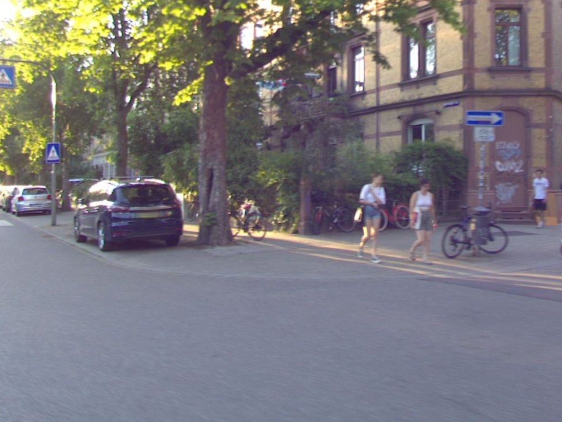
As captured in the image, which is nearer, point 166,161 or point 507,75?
point 507,75

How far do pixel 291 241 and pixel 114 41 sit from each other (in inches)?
349

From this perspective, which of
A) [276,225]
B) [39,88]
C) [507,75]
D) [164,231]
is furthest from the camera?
[39,88]

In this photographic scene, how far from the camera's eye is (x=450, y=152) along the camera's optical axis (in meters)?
19.1

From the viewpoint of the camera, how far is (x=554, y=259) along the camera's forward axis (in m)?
11.3

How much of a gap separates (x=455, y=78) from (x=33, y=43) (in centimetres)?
1543

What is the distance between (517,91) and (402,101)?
4.86 metres

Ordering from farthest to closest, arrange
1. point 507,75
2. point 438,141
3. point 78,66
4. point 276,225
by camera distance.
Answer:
1. point 78,66
2. point 438,141
3. point 507,75
4. point 276,225

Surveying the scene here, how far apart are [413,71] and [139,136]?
43.4 ft

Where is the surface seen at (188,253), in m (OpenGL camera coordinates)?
(-2.04, -0.91, -13.21)

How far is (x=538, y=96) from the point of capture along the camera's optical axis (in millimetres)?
19000

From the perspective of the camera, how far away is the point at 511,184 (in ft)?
63.9

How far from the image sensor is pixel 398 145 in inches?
892

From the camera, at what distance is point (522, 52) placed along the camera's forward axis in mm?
19150

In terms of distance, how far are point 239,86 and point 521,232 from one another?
31.6 ft

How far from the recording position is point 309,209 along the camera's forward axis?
15981 mm

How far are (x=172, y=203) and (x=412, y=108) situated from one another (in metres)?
11.6

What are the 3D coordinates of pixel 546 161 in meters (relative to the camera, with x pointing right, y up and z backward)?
(9.35, 1.64, -19.15)

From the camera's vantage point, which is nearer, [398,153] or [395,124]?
[398,153]

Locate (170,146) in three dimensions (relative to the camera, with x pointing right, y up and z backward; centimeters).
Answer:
(-539, 313, -2865)

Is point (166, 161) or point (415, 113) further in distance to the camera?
point (166, 161)

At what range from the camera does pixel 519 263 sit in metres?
10.9

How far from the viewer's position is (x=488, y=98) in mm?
19273
